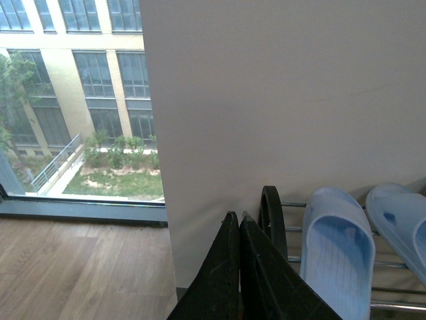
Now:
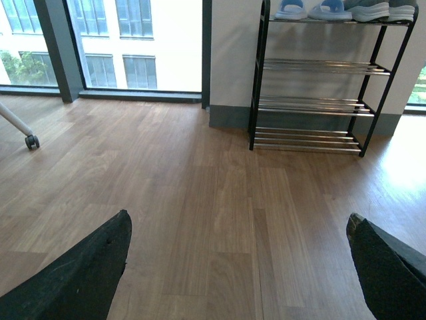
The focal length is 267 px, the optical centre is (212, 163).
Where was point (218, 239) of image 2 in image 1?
hidden
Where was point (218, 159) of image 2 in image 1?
hidden
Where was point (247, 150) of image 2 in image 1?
hidden
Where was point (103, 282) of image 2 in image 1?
on the gripper
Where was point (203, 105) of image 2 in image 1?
hidden
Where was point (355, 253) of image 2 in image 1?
on the gripper
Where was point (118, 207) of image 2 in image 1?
hidden
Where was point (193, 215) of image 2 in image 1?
hidden
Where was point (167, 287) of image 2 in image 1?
out of view
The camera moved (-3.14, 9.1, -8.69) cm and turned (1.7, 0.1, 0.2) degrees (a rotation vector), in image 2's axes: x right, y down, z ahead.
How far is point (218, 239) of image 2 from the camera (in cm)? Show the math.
Same point in image 1: hidden, so can't triangulate
Depth ≈ 73.7 cm
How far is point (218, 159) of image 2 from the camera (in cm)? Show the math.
Same point in image 1: hidden, so can't triangulate
Depth ≈ 110.4 cm
